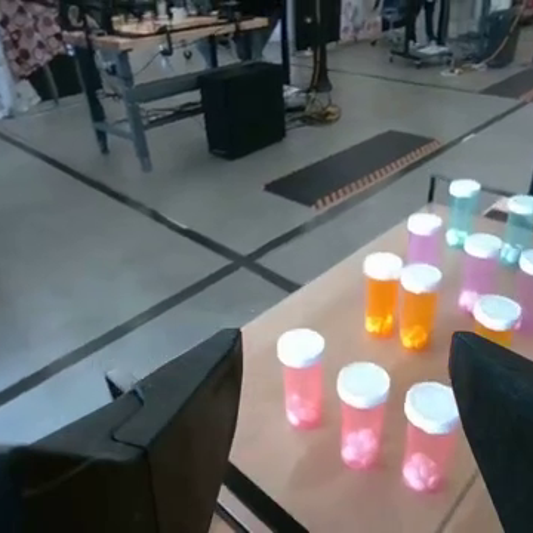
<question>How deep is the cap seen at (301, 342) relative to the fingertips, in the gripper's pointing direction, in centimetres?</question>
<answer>14.1 cm</answer>
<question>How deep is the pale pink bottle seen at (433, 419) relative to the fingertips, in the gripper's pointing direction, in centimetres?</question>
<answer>8.9 cm</answer>
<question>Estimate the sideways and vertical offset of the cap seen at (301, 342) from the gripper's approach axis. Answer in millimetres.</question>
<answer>left: 17 mm; down: 74 mm</answer>
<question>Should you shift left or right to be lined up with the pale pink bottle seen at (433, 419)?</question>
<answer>right</answer>
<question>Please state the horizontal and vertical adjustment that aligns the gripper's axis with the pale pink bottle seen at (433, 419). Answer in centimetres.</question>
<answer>right: 4.6 cm; down: 8.6 cm</answer>
